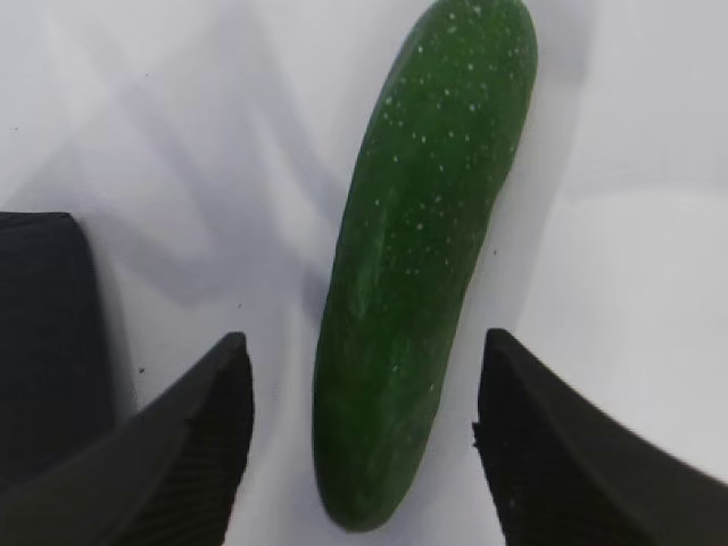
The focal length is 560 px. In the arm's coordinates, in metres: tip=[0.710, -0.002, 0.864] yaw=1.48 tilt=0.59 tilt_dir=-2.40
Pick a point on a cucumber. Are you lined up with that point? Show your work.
Cucumber: pixel (421, 262)
Where the gripper would land: (438, 327)
Gap right in the picture ≈ -0.002 m
Gap up in the picture ≈ 0.021 m
Picture right, in the arm's axes = (cos(yaw), sin(yaw)) = (cos(1.48), sin(1.48)) = (0.091, 0.996)
Picture up, in the arm's axes = (-sin(yaw), cos(yaw)) = (-0.996, 0.091)
Move = gap right × picture right + gap up × picture up = -0.002 × (0.091, 0.996) + 0.021 × (-0.996, 0.091) = (-0.021, 0.000) m
Target = tip + move = (0.710, -0.002) + (-0.021, 0.000) = (0.689, -0.002) m
Distance to move = √((-0.021)² + 0.000²) = 0.021 m
Lined up (within 0.02 m)? 0.021 ≥ 0.02, so no
